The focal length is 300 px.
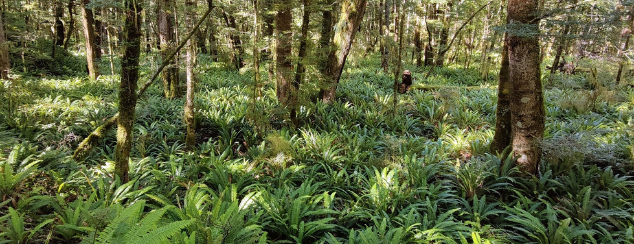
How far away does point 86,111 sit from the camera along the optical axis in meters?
6.57

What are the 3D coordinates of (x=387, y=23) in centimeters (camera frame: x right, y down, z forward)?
(138, -195, 599)

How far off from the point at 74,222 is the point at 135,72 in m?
1.59

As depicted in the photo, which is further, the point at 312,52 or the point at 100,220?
the point at 312,52

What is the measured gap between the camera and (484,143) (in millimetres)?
5572

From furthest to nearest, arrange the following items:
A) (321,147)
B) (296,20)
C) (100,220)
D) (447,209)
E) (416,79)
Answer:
(296,20), (416,79), (321,147), (447,209), (100,220)

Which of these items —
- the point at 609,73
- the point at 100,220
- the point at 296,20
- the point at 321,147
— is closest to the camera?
the point at 100,220

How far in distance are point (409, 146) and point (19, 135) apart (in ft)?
21.7

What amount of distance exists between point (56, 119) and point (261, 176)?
4722mm

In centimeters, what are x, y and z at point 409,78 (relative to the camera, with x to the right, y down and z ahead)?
(294, -141, 979)

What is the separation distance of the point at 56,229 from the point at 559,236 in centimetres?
468

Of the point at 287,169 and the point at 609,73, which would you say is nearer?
the point at 287,169

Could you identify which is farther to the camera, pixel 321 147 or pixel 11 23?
pixel 11 23

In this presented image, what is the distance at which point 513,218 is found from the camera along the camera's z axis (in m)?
3.47

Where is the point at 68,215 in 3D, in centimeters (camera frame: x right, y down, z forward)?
(-233, 87, 277)

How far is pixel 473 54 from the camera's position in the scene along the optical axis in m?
16.4

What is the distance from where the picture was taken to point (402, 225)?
3.34 m

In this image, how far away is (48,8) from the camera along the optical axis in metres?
14.9

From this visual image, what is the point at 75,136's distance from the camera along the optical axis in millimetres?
5146

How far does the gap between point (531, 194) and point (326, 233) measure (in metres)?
2.87

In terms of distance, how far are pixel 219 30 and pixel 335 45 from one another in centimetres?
268

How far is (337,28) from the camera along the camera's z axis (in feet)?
23.6

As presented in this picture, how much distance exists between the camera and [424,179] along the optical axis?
164 inches
